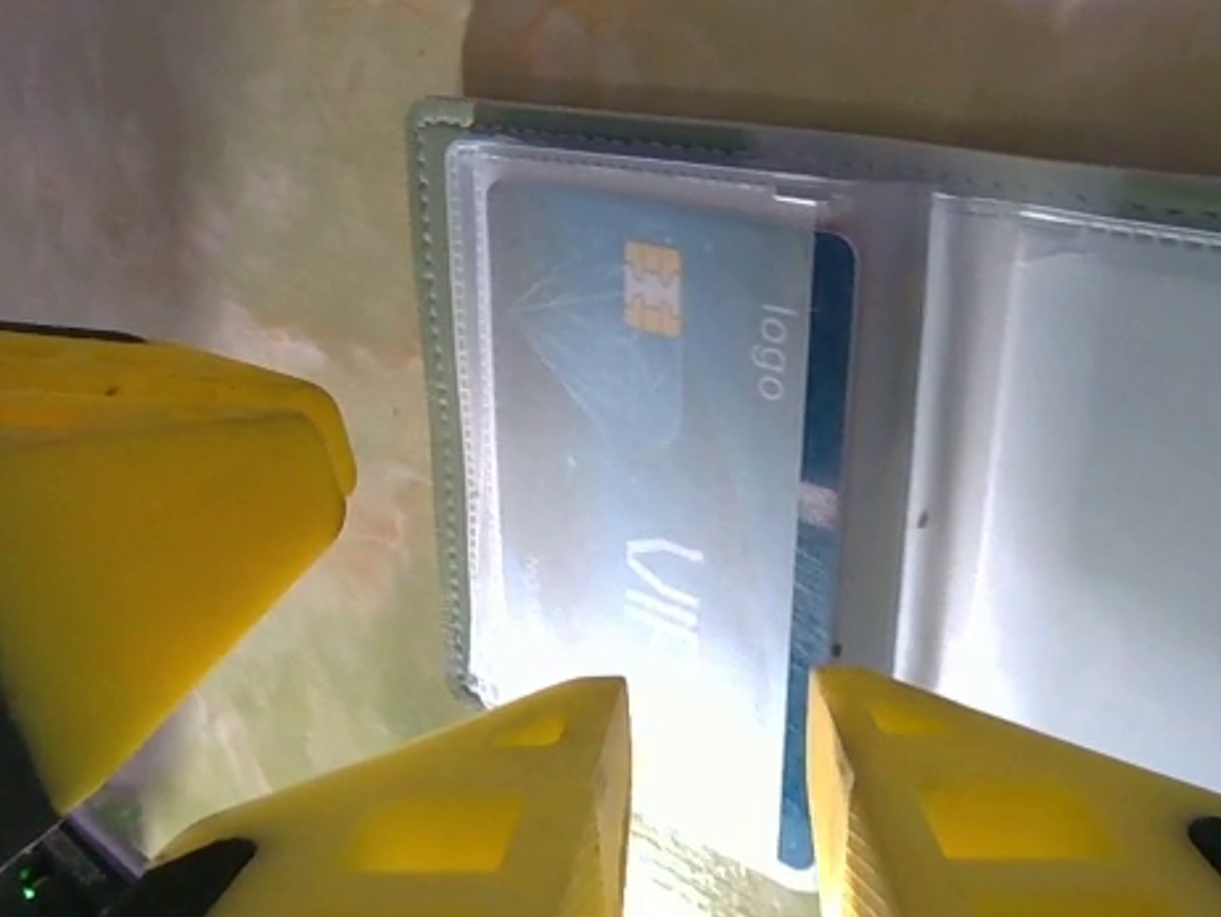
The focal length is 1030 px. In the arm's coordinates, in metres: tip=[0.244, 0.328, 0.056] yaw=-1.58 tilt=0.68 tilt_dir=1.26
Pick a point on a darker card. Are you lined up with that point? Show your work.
Darker card: pixel (825, 476)
Going straight down, the gripper lands at: (886, 581)
Offset right in the image: about -0.007 m
Offset up in the image: about 0.012 m
Image right, in the arm's axes = (cos(yaw), sin(yaw)) = (cos(-1.58), sin(-1.58)) = (-0.009, -1.000)
Image up, in the arm's axes = (-sin(yaw), cos(yaw)) = (1.000, -0.009)
Move = offset right * image right + offset up * image up = -0.007 * (-0.009, -1.000) + 0.012 * (1.000, -0.009) = (0.012, 0.007) m
Goal = tip + move = (0.244, 0.328) + (0.012, 0.007) = (0.256, 0.335) m
Distance to move = sqrt(0.012^2 + 0.007^2) = 0.014 m
Lined up (within 0.02 m)? 0.014 < 0.02, so yes
